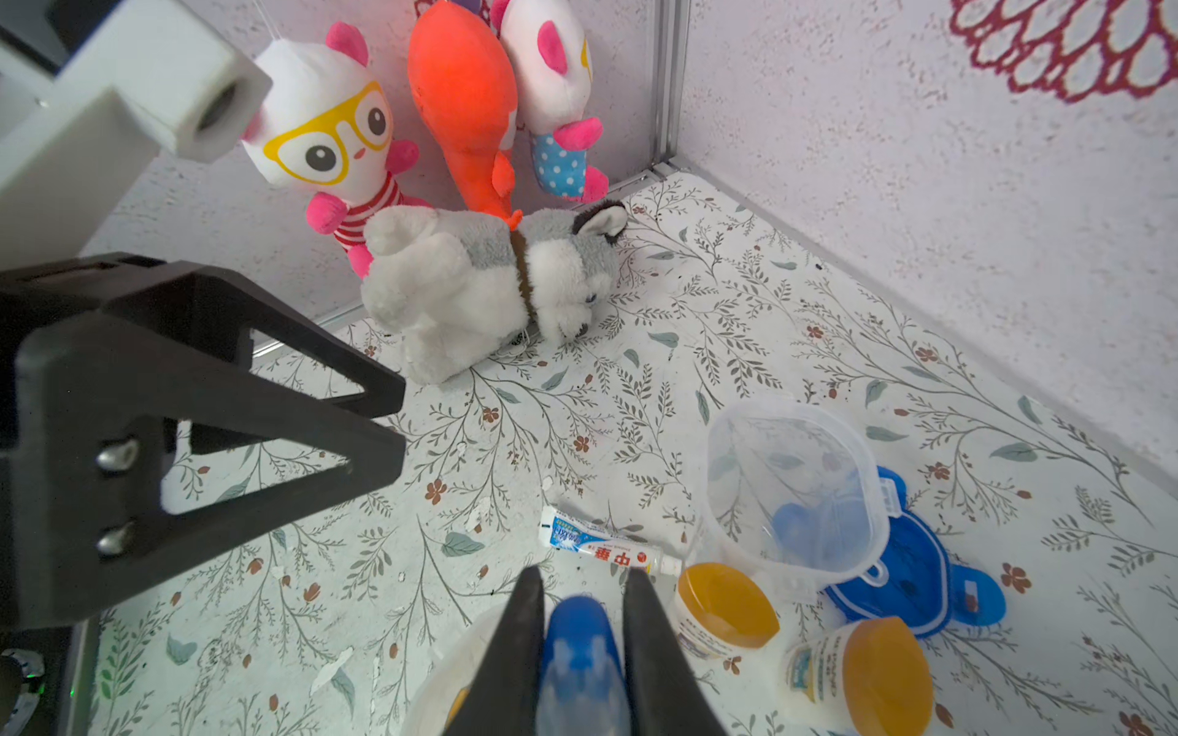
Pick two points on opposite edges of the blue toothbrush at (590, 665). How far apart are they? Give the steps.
True size ≈ 1.3 cm
Edges: (542, 665), (620, 665)
Apparent size = 620 − 542 = 78 px
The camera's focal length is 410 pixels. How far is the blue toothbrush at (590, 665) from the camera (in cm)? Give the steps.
Distance = focal length × true size ÷ apparent size = 410 × 1.3 ÷ 78 = 6.8 cm
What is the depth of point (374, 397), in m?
0.178
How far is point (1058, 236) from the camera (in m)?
0.317
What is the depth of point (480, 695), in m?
0.061
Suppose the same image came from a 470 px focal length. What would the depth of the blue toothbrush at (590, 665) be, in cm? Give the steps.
Distance = focal length × true size ÷ apparent size = 470 × 1.3 ÷ 78 = 7.8 cm
